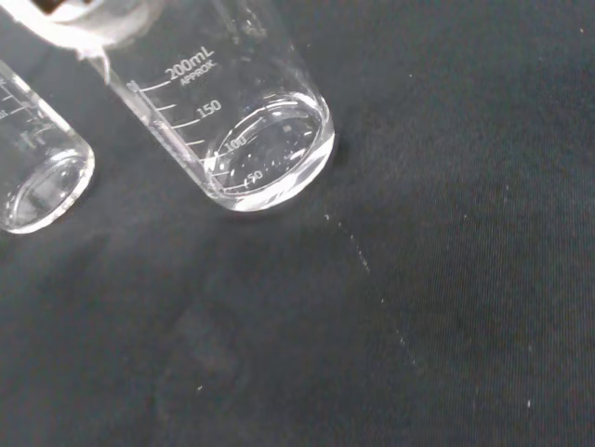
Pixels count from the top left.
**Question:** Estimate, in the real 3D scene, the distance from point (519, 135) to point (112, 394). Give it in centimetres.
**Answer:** 17.1 centimetres

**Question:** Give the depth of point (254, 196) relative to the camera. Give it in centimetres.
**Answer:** 22.6 centimetres

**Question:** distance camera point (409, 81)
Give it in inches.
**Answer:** 9.4 inches

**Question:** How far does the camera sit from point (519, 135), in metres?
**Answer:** 0.198 metres

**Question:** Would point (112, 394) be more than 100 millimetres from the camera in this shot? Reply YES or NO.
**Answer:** YES

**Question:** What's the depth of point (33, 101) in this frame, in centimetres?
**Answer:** 28.7 centimetres

